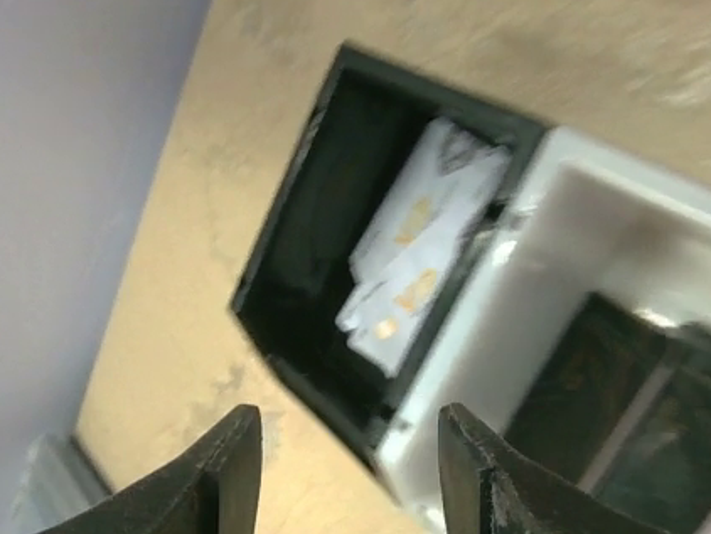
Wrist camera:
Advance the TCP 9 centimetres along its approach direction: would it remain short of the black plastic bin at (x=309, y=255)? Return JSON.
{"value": true}
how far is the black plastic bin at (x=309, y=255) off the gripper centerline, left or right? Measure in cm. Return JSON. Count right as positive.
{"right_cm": -2.2}
